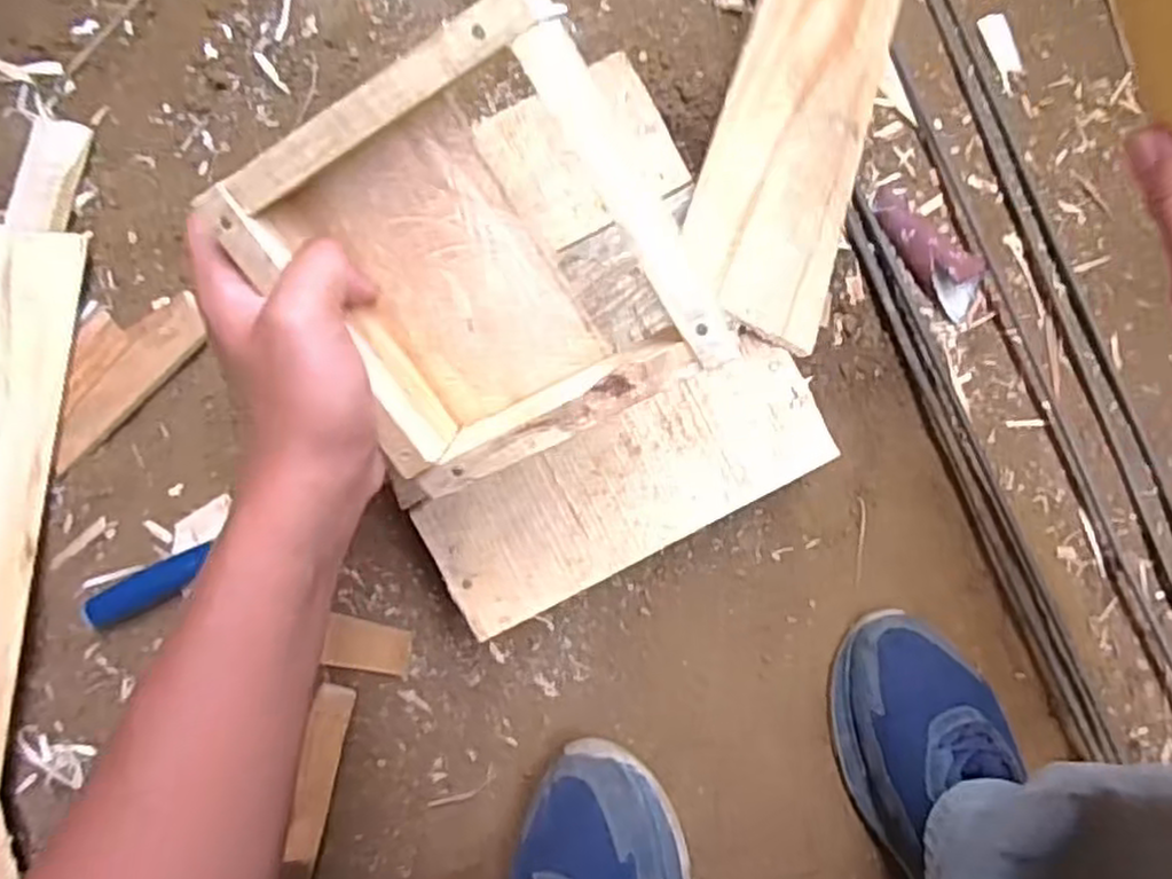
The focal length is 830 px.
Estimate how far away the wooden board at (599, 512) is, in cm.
47.6
